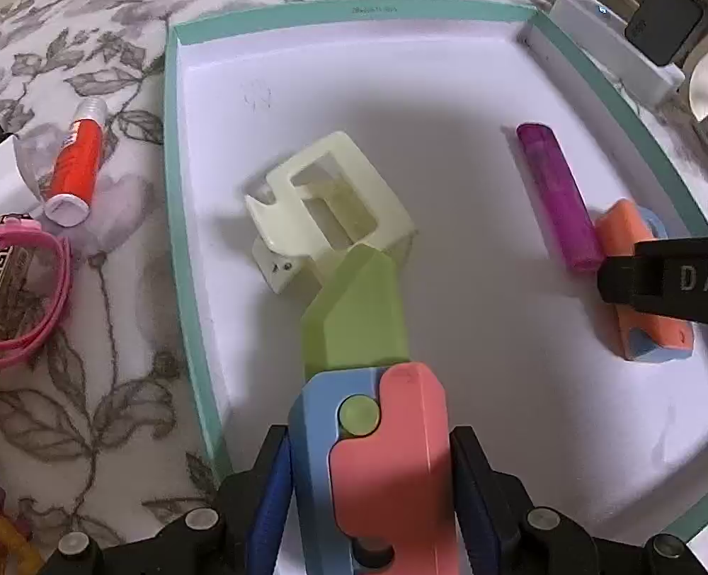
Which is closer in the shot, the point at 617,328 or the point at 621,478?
the point at 621,478

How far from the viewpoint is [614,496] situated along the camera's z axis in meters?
0.131

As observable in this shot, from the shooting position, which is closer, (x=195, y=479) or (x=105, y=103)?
(x=195, y=479)

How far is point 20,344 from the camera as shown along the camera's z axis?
0.421ft

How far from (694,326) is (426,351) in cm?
14.6

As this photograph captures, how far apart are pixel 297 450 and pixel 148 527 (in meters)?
0.070

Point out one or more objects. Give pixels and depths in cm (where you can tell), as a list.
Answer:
- teal-rimmed white tray (189,237)
- orange tube (76,163): 15.8 cm
- green blade (357,318): 11.4 cm

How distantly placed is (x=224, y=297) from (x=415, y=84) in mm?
151

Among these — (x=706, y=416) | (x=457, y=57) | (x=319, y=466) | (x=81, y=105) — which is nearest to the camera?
(x=319, y=466)

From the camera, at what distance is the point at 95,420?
0.133m

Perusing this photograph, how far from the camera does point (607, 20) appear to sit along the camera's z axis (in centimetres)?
25.0

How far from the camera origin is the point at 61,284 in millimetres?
144

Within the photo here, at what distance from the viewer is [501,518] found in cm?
7.2

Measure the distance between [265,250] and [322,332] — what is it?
5.4 cm

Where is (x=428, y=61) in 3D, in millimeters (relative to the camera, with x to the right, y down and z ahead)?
(42, -132, 227)

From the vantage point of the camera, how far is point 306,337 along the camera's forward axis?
117 millimetres

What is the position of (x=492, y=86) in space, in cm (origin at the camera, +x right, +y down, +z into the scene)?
(7.8, -11.7, 22.3)

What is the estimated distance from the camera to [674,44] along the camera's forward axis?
0.208m
